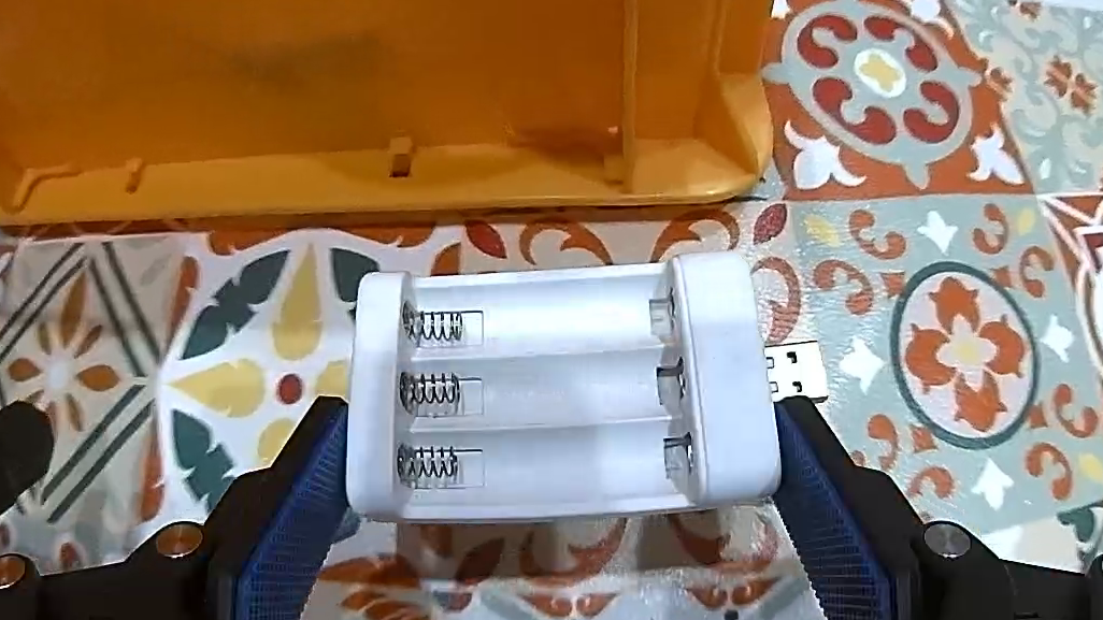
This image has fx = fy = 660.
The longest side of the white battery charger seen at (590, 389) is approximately 0.073 m.
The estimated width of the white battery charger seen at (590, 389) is 0.045 m.
